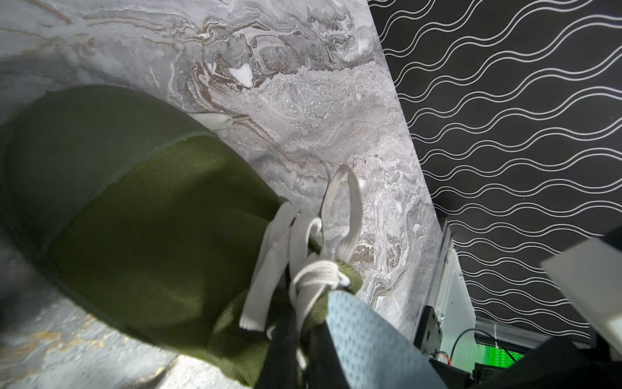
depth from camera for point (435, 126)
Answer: Approx. 44.5 cm.
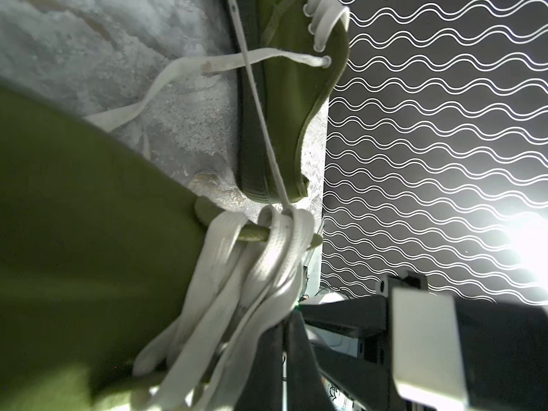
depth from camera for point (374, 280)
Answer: Approx. 73.1 cm.
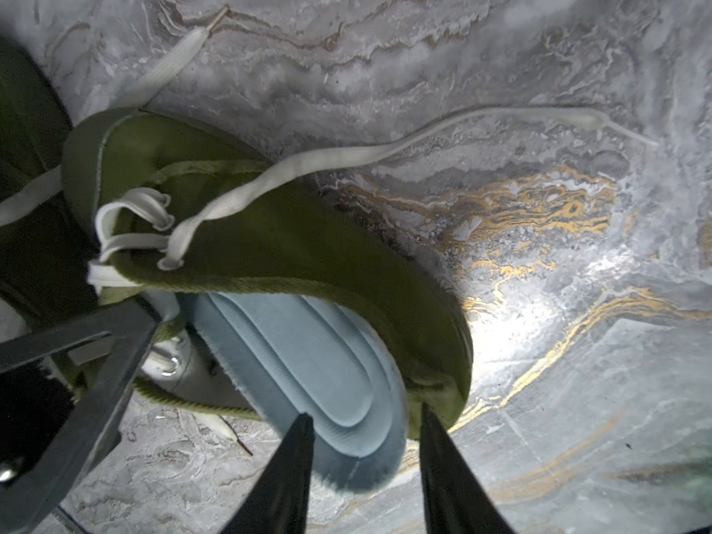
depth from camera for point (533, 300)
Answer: Approx. 15.4 cm.
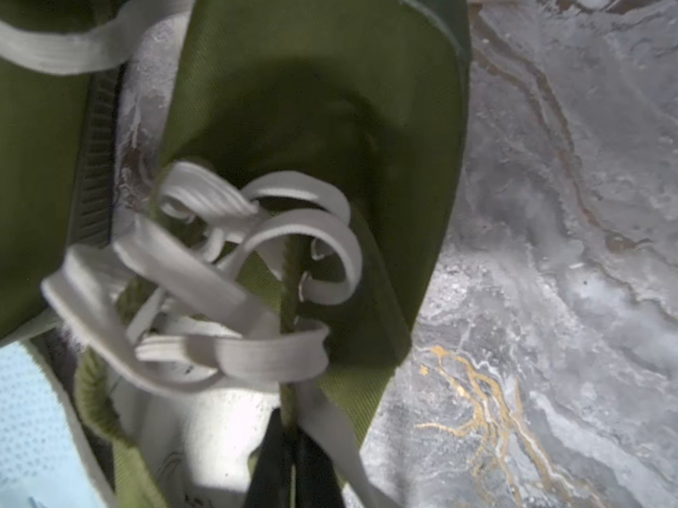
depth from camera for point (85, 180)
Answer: Approx. 13.4 cm.
